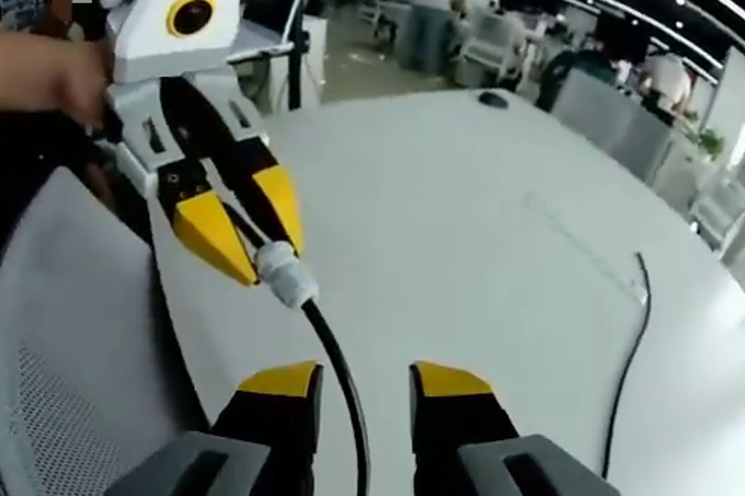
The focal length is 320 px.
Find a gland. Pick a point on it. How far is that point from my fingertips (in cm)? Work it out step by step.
Where the fingertips would meet: pixel (363, 356), depth ≈ 12.5 cm
Gland: pixel (285, 273), depth ≈ 13.1 cm
Ahead = object depth − fingertip depth = 13.1 − 12.5 = 0.6 cm
Right of the fingertips ≈ -3.3 cm
Down from the fingertips ≈ -3.5 cm
Distance = √(ahead² + right² + down²) = √(0.6² + (-3.3)² + (-3.5)²) = 4.8 cm
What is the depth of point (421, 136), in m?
0.643
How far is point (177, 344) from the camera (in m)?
0.269
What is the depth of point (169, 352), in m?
0.260
